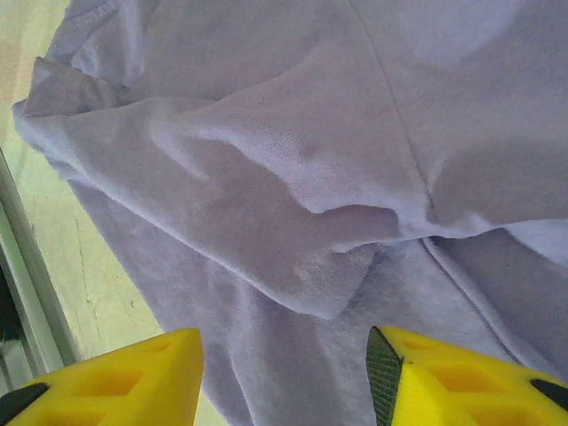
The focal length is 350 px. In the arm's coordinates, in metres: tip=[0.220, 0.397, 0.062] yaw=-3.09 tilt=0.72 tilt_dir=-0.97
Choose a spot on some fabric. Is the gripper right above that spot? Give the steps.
Fabric: at (403, 146)
Where the gripper would land: (335, 320)
Offset right in the image ~ 0.029 m
Offset up in the image ~ 0.062 m
Image right, in the arm's axes = (cos(yaw), sin(yaw)) = (cos(-3.09), sin(-3.09)) = (-0.999, -0.052)
Image up, in the arm's axes = (-sin(yaw), cos(yaw)) = (0.052, -0.999)
Move = offset right * image right + offset up * image up = 0.029 * (-0.999, -0.052) + 0.062 * (0.052, -0.999) = (-0.026, -0.063) m
New position = tip + move = (0.220, 0.397) + (-0.026, -0.063) = (0.194, 0.334) m
Length of the move = sqrt((-0.026)**2 + (-0.063)**2) = 0.068 m
Lined up (within 0.02 m)? 0.068 >= 0.02, so no
